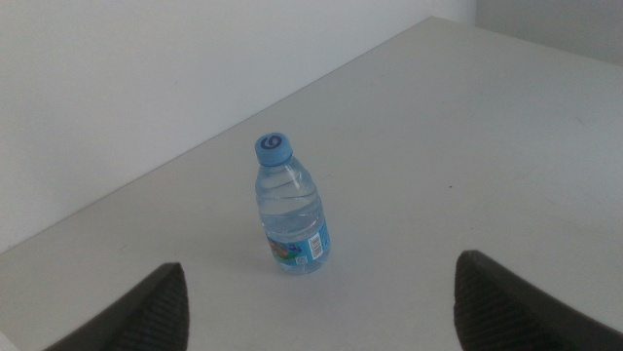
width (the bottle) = 6.1 cm
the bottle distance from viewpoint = 41.3 cm
